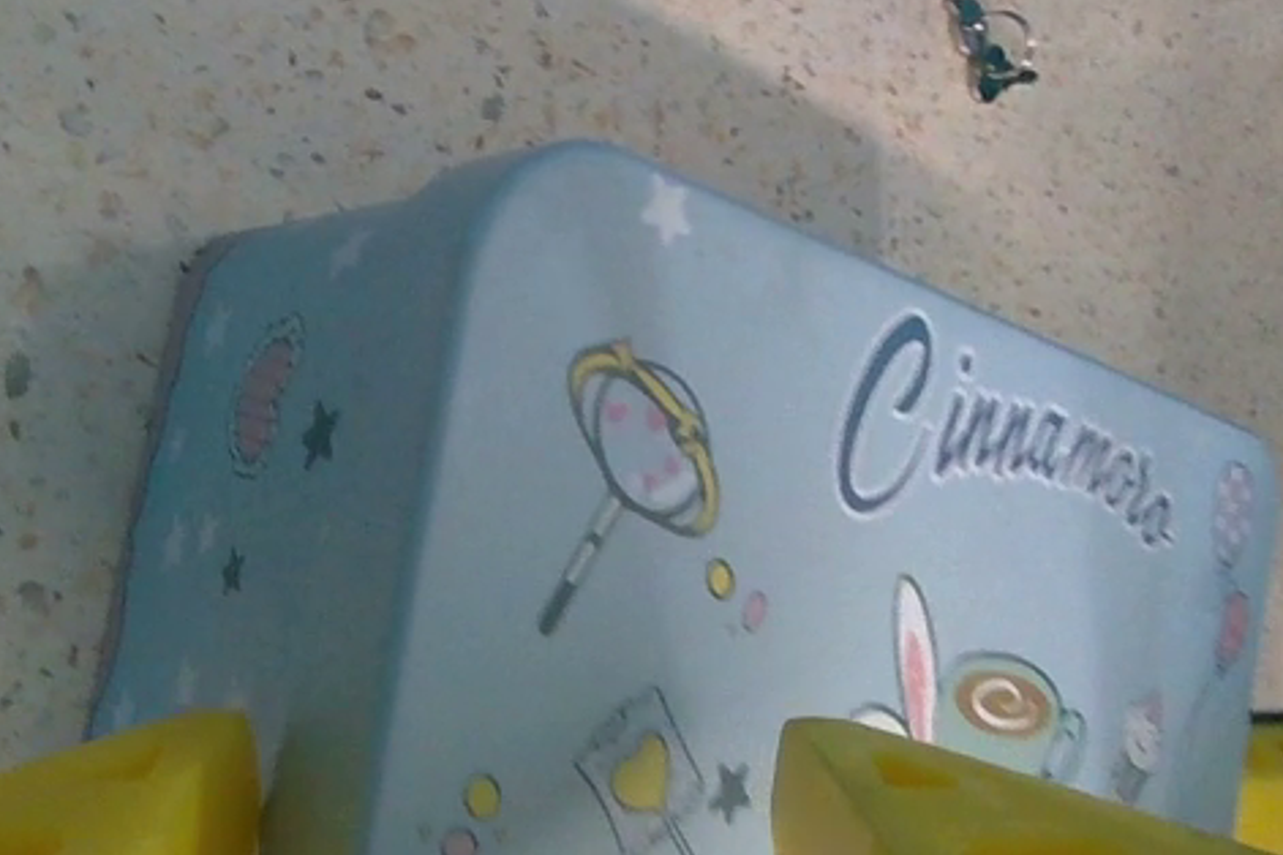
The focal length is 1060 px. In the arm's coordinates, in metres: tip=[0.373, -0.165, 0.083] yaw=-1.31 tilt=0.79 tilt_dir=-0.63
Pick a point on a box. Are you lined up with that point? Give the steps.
Box: at (529, 355)
Going straight down, the gripper lands at: (515, 769)
Error right in the image ≈ -0.004 m
Error up in the image ≈ 0.037 m
Image right, in the arm's axes = (cos(yaw), sin(yaw)) = (cos(-1.31), sin(-1.31)) = (0.258, -0.966)
Image up, in the arm's axes = (-sin(yaw), cos(yaw)) = (0.966, 0.258)
Move = error right × image right + error up × image up = -0.004 × (0.258, -0.966) + 0.037 × (0.966, 0.258) = (0.035, 0.013) m
New position = tip + move = (0.373, -0.165) + (0.035, 0.013) = (0.408, -0.152) m
Distance to move = √(0.035² + 0.013²) = 0.037 m
Lined up (within 0.02 m)? 0.037 ≥ 0.02, so no
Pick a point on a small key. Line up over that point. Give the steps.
Small key: at (984, 39)
Going straight down, the gripper lands at: (515, 769)
Error right in the image ≈ 0.195 m
Error up in the image ≈ 0.117 m
Image right, in the arm's axes = (cos(yaw), sin(yaw)) = (cos(-1.31), sin(-1.31)) = (0.258, -0.966)
Image up, in the arm's axes = (-sin(yaw), cos(yaw)) = (0.966, 0.258)
Move = error right × image right + error up × image up = 0.195 × (0.258, -0.966) + 0.117 × (0.966, 0.258) = (0.163, -0.158) m
New position = tip + move = (0.373, -0.165) + (0.163, -0.158) = (0.536, -0.323) m
Distance to move = √(0.163² + (-0.158)²) = 0.227 m
Lined up already (within 0.02 m)? 0.227 ≥ 0.02, so no
